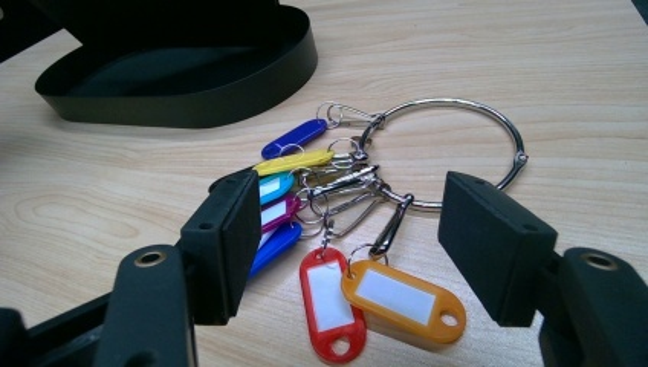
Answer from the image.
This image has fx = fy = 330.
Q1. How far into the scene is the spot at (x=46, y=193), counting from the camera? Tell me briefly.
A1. Close to 23.8 cm.

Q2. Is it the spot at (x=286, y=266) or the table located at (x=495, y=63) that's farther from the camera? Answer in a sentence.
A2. My answer is the table located at (x=495, y=63).

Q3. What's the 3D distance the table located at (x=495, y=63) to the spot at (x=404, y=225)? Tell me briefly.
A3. About 15.2 cm apart.

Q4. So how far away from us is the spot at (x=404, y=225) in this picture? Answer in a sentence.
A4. It's 15.4 cm away.

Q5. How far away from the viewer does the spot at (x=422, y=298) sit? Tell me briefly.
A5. Estimated at 12.5 cm.

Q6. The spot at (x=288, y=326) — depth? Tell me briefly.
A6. Around 13.3 cm.

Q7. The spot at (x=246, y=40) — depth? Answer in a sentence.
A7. That's 35.0 cm.

